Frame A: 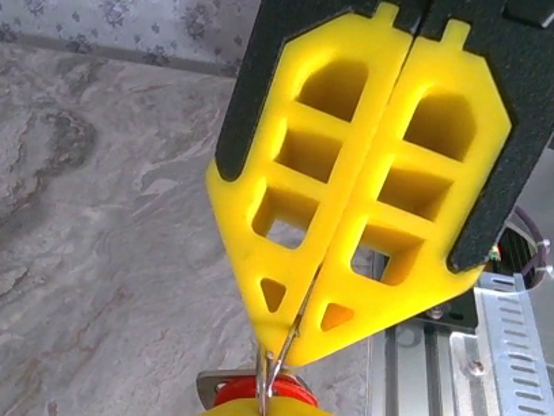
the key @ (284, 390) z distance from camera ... 0.096 m
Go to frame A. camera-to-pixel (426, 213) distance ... 0.095 m
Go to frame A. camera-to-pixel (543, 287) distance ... 0.456 m
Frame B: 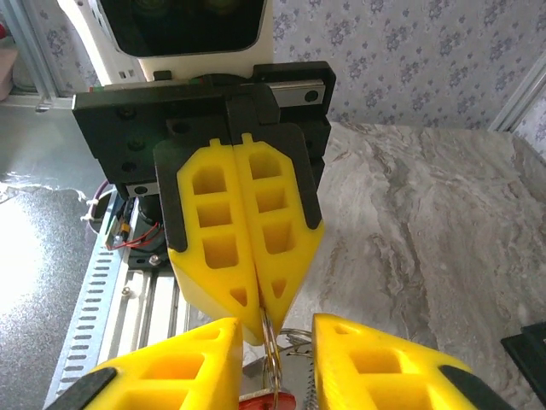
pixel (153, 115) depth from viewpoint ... 0.121 m
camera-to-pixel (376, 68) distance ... 0.694 m
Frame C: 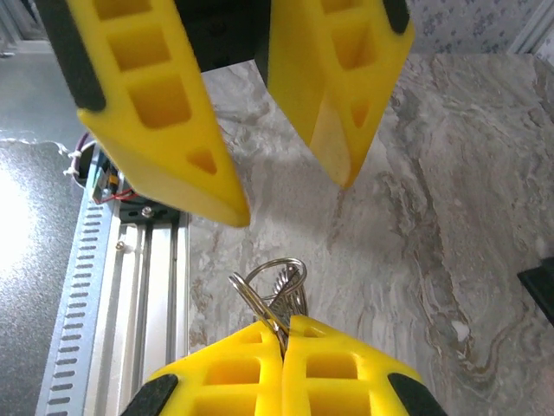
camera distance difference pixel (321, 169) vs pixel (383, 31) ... 0.400 m
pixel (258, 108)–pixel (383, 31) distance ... 0.478 m
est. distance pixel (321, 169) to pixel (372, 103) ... 0.404 m
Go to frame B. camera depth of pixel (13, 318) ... 0.373 m
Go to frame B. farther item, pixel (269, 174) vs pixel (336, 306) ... pixel (336, 306)
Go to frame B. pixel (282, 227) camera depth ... 0.110 m
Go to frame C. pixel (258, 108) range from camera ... 0.539 m
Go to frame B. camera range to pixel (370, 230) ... 0.521 m
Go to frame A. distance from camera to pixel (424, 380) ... 0.374 m
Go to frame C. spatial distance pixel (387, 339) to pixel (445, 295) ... 0.093 m
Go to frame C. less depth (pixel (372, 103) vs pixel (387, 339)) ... pixel (372, 103)
